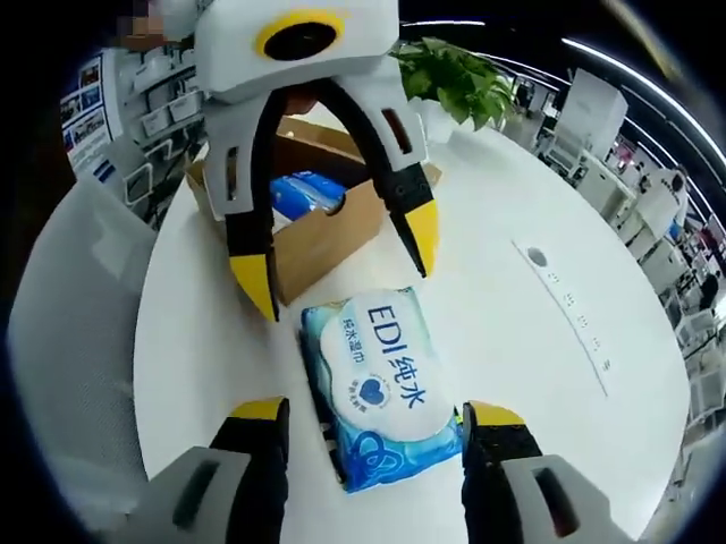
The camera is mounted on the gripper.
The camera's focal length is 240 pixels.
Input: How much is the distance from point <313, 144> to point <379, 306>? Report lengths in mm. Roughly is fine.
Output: 253
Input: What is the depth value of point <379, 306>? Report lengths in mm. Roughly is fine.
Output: 172
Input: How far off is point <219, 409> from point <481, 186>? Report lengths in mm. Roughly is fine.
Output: 557
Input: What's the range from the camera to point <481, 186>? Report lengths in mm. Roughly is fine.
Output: 431
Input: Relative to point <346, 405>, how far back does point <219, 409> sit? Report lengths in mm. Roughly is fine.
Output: 40
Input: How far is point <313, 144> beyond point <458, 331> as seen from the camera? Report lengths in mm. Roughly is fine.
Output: 38
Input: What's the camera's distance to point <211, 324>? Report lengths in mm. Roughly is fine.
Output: 213
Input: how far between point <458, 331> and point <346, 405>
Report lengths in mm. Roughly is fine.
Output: 154
